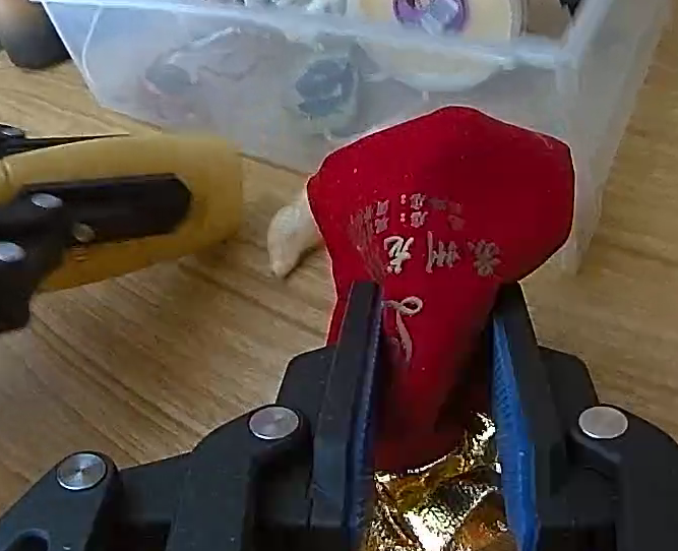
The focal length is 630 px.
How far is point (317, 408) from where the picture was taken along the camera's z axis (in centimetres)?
9.2

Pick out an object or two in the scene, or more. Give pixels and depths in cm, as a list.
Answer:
- red cloth pouch (449, 227): 10.7 cm

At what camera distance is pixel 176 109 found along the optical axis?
9.99 inches

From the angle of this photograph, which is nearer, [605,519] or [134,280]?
[605,519]

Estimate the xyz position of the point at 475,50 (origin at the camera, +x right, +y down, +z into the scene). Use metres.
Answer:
(0.030, -0.050, 0.132)

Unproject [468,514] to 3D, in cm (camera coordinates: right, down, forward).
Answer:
(2.0, 4.1, 9.9)

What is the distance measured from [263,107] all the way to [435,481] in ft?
0.49

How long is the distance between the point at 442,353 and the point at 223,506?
0.05 meters

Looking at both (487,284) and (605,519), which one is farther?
(487,284)

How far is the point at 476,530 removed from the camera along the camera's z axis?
0.333ft

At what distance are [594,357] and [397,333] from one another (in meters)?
0.08

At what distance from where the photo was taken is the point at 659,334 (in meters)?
0.16

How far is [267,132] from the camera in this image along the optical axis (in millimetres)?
223

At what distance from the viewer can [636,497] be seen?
0.07 metres

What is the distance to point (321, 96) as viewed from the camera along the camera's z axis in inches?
7.25

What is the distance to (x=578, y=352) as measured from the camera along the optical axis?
0.529ft

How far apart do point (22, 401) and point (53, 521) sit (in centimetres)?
15.5

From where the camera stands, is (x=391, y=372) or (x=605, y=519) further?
(x=391, y=372)
